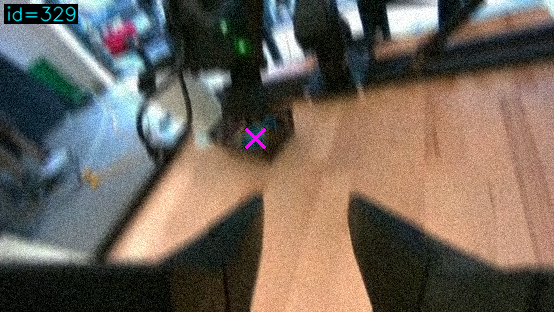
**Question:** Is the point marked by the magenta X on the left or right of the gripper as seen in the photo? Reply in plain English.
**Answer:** Left, I think.

